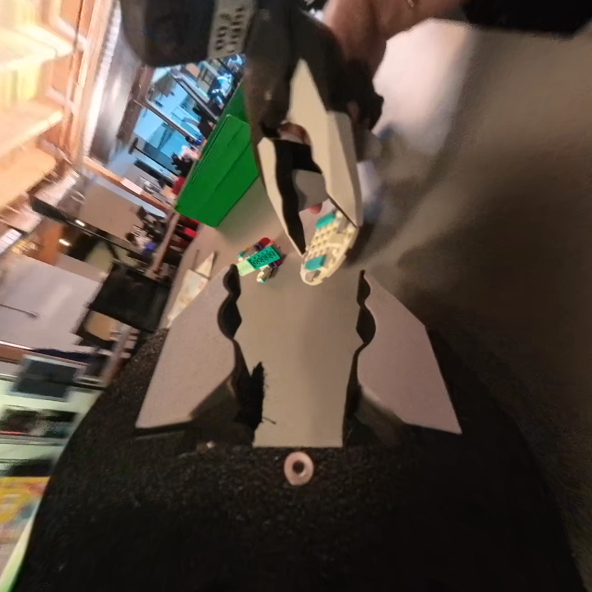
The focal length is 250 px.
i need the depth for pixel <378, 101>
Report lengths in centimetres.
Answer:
I'd estimate 18.9 centimetres.
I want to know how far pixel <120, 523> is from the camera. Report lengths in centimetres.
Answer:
4.3 centimetres or so.
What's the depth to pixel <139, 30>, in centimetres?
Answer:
I'd say 13.7 centimetres.
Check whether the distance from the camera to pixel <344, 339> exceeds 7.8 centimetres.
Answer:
Yes
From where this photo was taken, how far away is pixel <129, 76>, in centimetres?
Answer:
I'd say 484.9 centimetres.
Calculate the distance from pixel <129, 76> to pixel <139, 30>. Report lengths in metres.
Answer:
Close to 7.028 metres.
